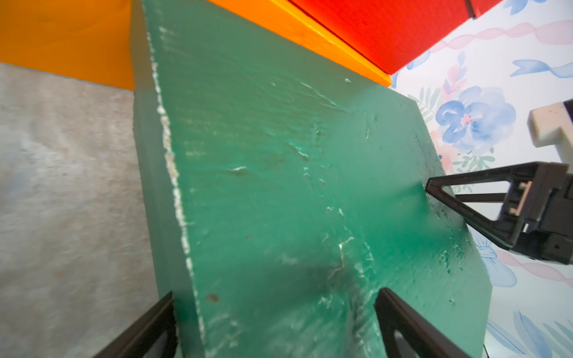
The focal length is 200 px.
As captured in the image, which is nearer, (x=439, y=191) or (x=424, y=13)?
(x=424, y=13)

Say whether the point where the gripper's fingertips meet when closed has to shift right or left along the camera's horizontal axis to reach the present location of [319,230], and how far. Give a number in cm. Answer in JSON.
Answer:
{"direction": "right", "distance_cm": 1.9}

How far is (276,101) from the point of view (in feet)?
0.38

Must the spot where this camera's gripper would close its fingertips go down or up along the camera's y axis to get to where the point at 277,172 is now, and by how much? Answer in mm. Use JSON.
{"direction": "up", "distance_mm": 55}

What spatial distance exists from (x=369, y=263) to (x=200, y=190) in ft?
0.35

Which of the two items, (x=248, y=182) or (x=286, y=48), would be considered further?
(x=286, y=48)

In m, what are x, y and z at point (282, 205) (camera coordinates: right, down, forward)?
(0.000, 0.010, 0.095)

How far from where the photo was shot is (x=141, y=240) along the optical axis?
14.8 centimetres

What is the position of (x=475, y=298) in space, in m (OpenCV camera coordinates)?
(0.220, 0.124, 0.229)

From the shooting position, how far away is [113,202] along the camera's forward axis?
0.14 metres

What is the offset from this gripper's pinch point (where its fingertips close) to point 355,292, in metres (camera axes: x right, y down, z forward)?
(0.039, 0.005, 0.013)

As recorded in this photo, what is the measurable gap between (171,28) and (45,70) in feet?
0.43

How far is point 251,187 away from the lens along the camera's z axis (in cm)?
8.8

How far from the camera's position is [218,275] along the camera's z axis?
7.0cm

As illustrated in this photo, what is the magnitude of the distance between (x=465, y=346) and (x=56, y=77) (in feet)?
1.28

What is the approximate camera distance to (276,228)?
0.294 ft

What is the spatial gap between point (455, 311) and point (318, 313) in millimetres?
178

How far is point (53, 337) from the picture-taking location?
0.11m

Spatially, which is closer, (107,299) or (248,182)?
(248,182)

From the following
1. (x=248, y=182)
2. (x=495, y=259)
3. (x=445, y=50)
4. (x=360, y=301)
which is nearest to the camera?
(x=248, y=182)

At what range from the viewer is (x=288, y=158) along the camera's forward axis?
10.6 centimetres

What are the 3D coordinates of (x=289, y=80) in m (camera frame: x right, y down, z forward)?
(0.004, -0.061, 0.129)

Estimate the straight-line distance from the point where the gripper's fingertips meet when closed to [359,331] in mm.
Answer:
45

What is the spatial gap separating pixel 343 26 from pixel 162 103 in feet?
0.54

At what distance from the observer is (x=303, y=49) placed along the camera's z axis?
0.15 meters

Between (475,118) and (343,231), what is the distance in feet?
1.97

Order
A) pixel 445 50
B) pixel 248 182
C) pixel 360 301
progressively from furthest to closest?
pixel 445 50
pixel 360 301
pixel 248 182
